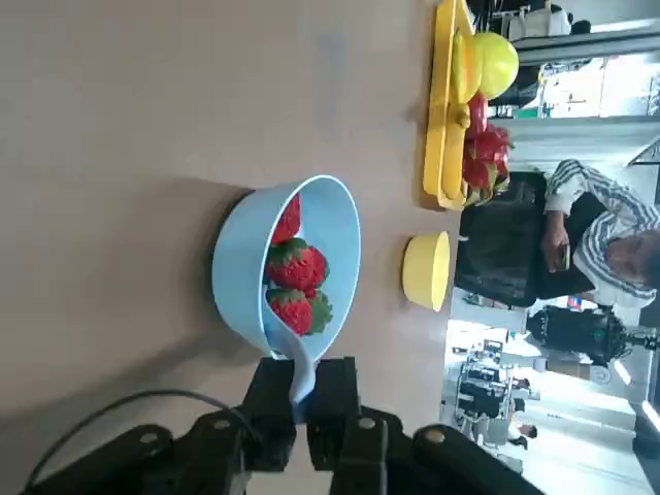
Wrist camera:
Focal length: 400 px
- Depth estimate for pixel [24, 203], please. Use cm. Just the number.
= 14.4
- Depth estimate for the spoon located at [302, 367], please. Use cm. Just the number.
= 13.8
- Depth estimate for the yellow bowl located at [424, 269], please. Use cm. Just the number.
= 54.3
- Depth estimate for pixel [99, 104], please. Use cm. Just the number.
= 16.5
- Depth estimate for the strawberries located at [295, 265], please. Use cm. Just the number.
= 24.6
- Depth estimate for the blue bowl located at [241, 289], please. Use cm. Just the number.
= 20.5
